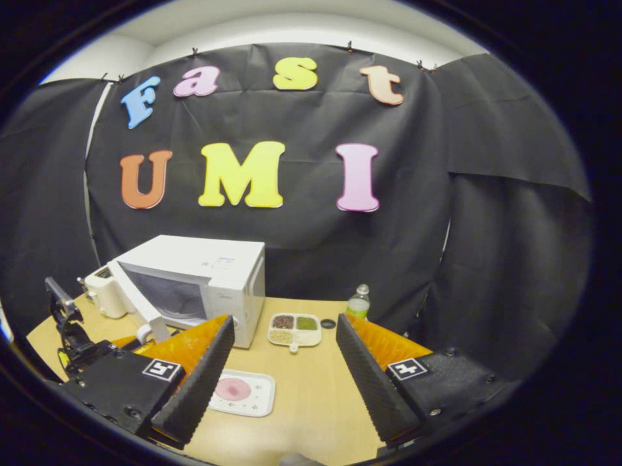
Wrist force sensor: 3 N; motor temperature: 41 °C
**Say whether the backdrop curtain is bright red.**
No, it's black.

**From this vantage point, how far off is pixel (x=176, y=323)? Report lengths in inches. Round it. Number only.**
19

**What's the distance from my viewpoint to the microwave at (x=223, y=272)? Report lengths in inches. Round it. Number only.**
18

**What's the distance between the microwave at (x=223, y=272) and pixel (x=176, y=323)? Report lengths in inches. Round it. Number only.**
12

**distance pixel (x=170, y=323) and pixel (x=332, y=93)
Report lengths in inches. Round it. Number only.**
48

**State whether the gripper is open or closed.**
The gripper is open.

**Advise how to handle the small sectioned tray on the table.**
Keep it level to avoid spilling.

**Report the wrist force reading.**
3 N

